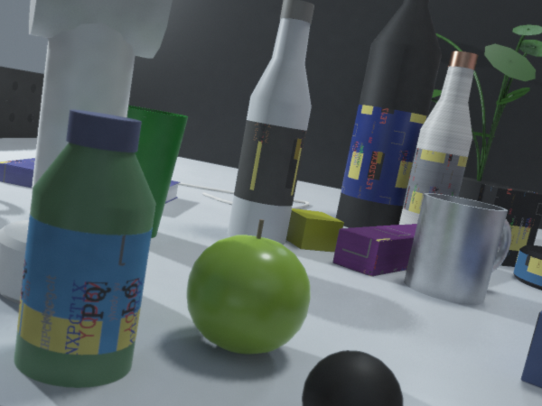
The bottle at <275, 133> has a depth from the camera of five hundred sixty-eight millimetres.
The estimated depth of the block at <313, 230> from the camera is five hundred ninety-eight millimetres.
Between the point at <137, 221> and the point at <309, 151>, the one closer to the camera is the point at <137, 221>.
